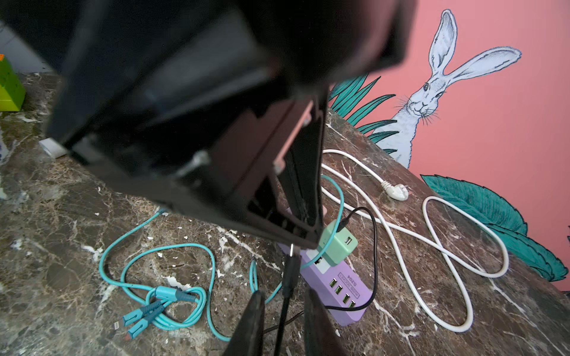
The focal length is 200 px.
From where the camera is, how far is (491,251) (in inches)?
16.86

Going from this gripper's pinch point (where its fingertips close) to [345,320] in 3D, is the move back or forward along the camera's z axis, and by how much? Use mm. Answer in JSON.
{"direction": "forward", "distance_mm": 141}

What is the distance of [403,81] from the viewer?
486 mm

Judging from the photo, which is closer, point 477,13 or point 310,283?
point 310,283

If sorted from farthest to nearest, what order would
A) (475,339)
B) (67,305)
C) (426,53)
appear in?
(426,53), (475,339), (67,305)

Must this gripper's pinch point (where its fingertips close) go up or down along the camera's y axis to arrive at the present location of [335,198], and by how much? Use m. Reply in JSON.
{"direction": "up", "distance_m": 0.024}

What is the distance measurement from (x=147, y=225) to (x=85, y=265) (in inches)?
2.65

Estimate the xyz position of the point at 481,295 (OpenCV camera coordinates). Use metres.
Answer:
(0.353, 0.186, 0.352)

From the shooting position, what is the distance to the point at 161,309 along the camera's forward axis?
8.20 inches

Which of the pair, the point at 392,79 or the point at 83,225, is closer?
the point at 83,225

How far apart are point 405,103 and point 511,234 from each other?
0.372 meters

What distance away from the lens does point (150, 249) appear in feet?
0.809

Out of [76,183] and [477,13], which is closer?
[76,183]

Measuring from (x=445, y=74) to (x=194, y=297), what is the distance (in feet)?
1.971

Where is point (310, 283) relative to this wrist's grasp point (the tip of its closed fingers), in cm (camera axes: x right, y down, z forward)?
(3.6, 7.4, 17.0)

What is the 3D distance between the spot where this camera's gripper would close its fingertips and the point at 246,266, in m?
0.186

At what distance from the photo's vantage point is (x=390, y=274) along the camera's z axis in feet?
1.062

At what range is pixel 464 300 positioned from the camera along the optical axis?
0.334 metres

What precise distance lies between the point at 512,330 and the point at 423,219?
0.199m

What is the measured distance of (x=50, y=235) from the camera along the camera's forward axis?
0.743ft

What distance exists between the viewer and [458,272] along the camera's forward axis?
36.7 cm

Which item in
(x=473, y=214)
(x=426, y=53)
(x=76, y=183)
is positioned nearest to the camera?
(x=76, y=183)

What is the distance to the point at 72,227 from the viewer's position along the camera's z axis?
0.779ft

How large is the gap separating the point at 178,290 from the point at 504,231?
0.680 m

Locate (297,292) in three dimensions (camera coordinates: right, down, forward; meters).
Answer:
(0.020, 0.135, 0.265)

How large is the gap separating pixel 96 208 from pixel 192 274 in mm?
151

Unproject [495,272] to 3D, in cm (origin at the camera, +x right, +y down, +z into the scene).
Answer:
(42.4, 16.5, 39.6)
